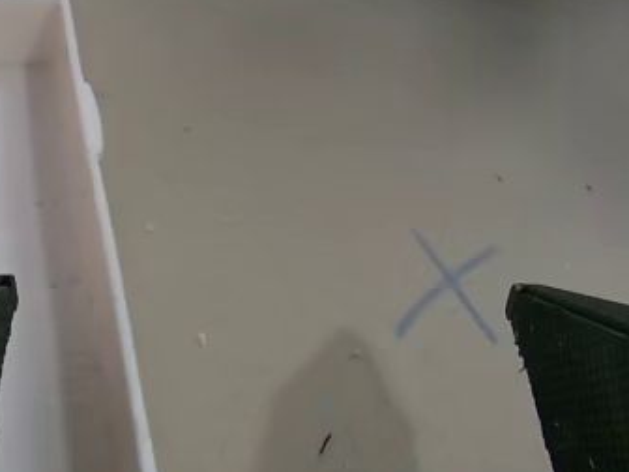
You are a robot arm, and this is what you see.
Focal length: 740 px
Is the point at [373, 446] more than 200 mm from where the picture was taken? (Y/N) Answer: N
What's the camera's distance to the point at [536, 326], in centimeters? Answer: Approximately 10 cm.
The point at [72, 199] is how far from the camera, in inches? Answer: The camera is 5 in from the point at [72, 199].
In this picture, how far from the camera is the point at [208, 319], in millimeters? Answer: That's 134 mm.
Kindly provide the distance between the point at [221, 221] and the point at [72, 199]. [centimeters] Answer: It comes to 3 cm.
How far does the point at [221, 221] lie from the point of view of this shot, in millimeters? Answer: The point at [221, 221] sits about 148 mm away.
